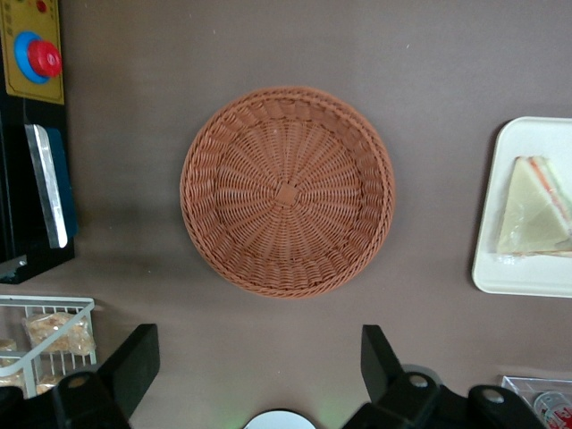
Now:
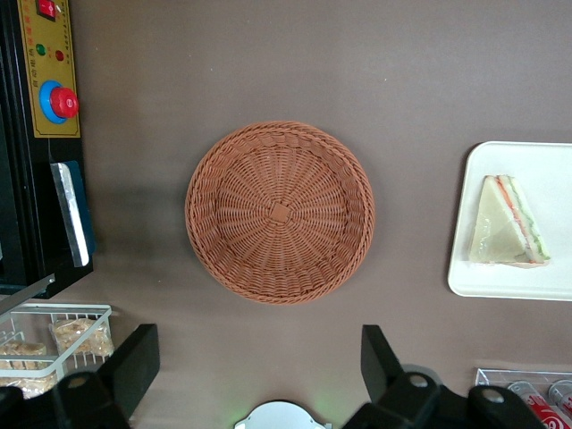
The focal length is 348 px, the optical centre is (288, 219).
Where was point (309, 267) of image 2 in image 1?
[318, 257]
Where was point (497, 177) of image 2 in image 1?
[530, 158]
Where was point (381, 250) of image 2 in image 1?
[398, 240]
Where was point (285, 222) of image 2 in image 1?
[292, 205]
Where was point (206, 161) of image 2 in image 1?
[206, 131]
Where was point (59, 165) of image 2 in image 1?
[35, 128]
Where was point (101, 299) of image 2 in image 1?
[83, 292]
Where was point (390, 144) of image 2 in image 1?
[411, 119]
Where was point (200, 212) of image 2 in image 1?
[197, 191]
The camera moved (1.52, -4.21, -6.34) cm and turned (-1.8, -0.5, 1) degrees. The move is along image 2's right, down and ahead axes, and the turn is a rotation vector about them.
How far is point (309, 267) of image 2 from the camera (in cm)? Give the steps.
Same point in image 1: (318, 257)
Lens distortion: small
Corrected for the turn = (318, 257) rotated by (1.8, 0.5, -1) degrees = (322, 245)
Disparity in y = 245 - 267 = -22 px
Pixels from centre = 245 - 219 = 26 px
Depth = (focal length · move down - pixels from centre · move ahead) / disparity = (348 · (-4.21) - 26 · (-6.34)) / (-22) = (-1465.08 - (-164.84)) / (-22) = -1300.24 / (-22) = 59.1 cm
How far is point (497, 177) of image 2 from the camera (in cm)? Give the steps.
Same point in image 1: (530, 158)
Lens distortion: small
Corrected for the turn = (530, 158) rotated by (1.8, 0.5, -1) degrees = (535, 142)
Disparity in x = 535 - 497 = 38 px
Pixels from centre = 535 - 288 = 247 px
Depth = (focal length · move right - pixels from centre · move ahead) / disparity = (348 · 1.52 - 247 · (-6.34)) / 38 = (528.96 - (-1565.98)) / 38 = 2094.94 / 38 = 55.1 cm
